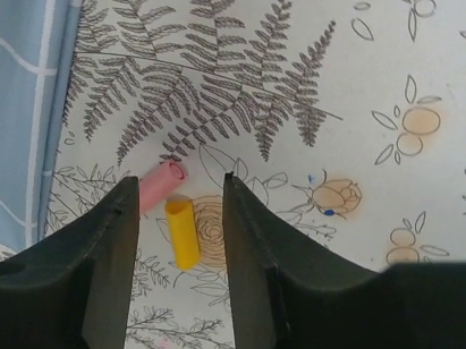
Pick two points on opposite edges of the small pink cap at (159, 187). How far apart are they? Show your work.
Physical size ≈ 1.4 cm
Edges: (148, 173), (167, 197)
Apparent size = √((167 - 148)² + (197 - 173)²) = 31 px
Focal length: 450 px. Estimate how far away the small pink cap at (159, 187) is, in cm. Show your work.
Depth = focal length × physical size / apparent size = 450 × 1.4 / 31 = 20.3 cm
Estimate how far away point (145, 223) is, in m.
0.215
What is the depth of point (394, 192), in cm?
17.7
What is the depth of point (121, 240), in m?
0.097
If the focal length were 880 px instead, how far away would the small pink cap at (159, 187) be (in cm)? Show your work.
Depth = focal length × physical size / apparent size = 880 × 1.4 / 31 = 39.7 cm
